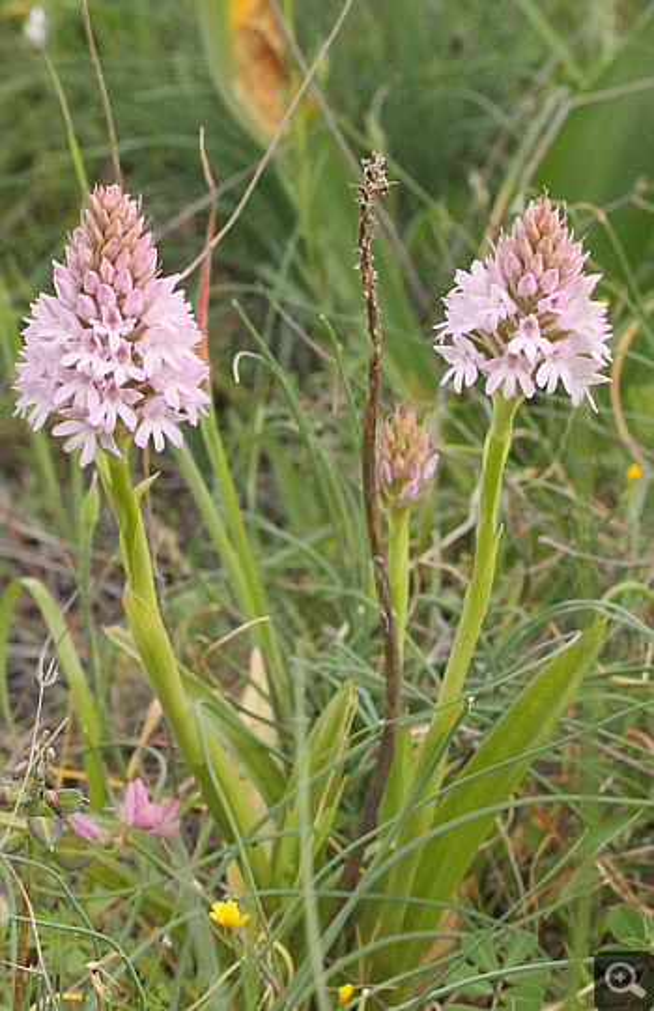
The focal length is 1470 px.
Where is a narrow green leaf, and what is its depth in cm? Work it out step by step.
Location: (494, 778)
Opposite edges: (400, 961), (602, 621)
Span in pixels = √((602 − 400)² + (961 − 621)²) = 395 px
Real span ≈ 10.2 cm
Depth = focal length × real span ÷ span in pixels = 1470 × 10.2 ÷ 395 = 38.0 cm
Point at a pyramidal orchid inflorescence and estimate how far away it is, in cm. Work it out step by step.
Location: (113, 339)
Opposite edges: (113, 185), (116, 455)
Span in pixels = √((116 − 113)² + (455 − 185)²) = 270 px
Real span ≈ 6.0 cm
Depth = focal length × real span ÷ span in pixels = 1470 × 6.0 ÷ 270 = 32.7 cm
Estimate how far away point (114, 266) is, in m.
0.328
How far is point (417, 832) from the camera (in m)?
0.373
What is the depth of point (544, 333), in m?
0.330
